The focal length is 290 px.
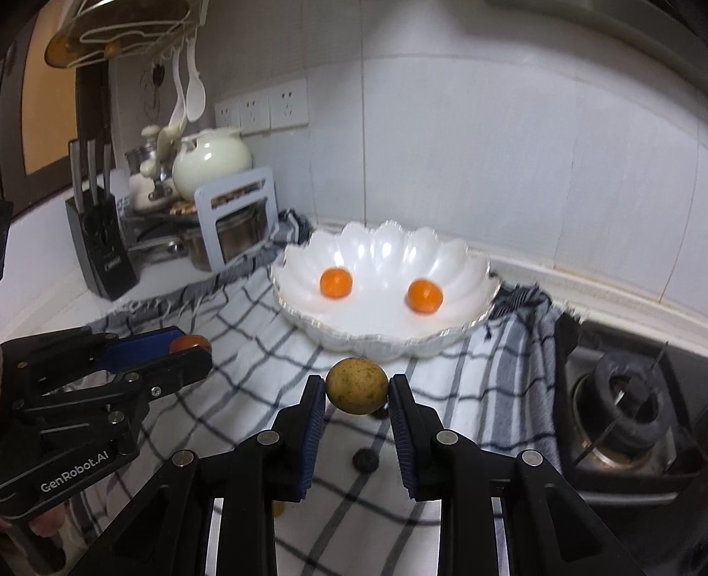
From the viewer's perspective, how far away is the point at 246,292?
41.7 centimetres

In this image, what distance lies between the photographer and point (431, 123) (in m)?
0.380

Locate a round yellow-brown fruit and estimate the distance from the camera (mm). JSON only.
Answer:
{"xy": [357, 391], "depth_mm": 113}

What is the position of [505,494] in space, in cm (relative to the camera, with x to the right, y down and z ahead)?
(4.3, 5.8, 5.8)

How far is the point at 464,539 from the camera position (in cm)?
3.8

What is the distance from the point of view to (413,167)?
0.431 m

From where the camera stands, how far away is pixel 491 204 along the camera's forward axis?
1.324 ft

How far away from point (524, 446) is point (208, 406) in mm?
300

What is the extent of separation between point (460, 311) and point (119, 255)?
627 mm

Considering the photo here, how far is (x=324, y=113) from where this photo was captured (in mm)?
440

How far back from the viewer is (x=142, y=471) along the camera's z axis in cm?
17.6

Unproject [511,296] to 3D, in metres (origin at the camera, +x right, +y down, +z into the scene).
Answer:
(0.220, 0.009, 0.363)

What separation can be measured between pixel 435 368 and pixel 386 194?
1.008ft

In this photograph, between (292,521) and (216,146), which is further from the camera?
(216,146)

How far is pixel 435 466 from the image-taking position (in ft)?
0.223

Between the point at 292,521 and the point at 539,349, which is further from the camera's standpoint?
the point at 539,349

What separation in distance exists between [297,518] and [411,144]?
0.490 m

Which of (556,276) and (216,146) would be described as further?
(216,146)
